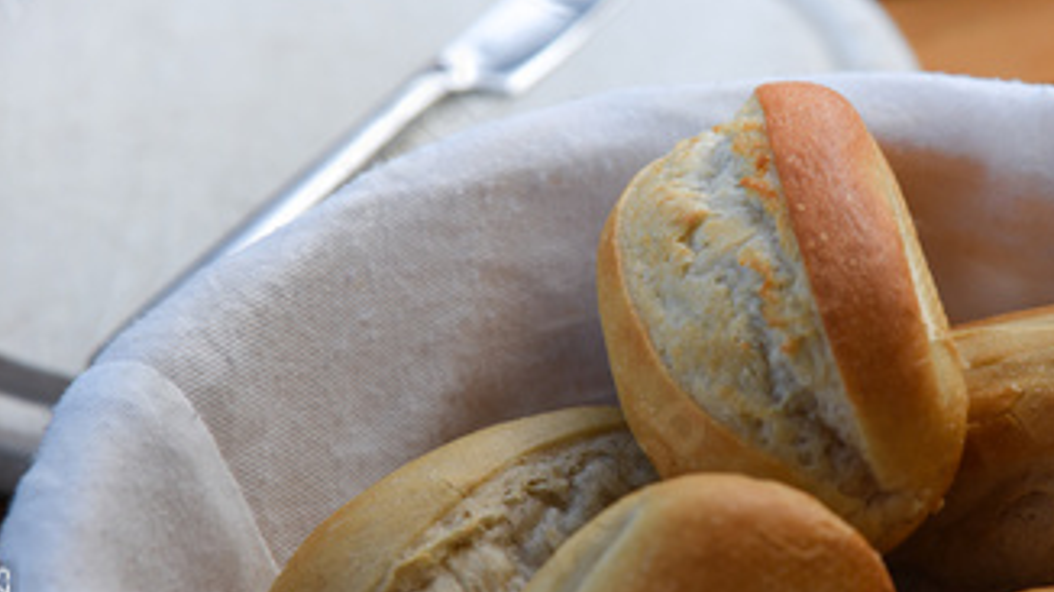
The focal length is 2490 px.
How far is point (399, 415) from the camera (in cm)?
48.8
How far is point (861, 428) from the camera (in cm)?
43.6
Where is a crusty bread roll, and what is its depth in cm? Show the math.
Position in the image: (784, 315)
Endpoints: (696, 137), (893, 541)
Apparent span = sqrt((893 - 696)^2 + (541 - 137)^2) = 449 px
True span ≈ 8.0 cm
Distance from the camera = focal length * true span / apparent span = 2490 * 8.0 / 449 = 44.4 cm
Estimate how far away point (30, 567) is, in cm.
43.1
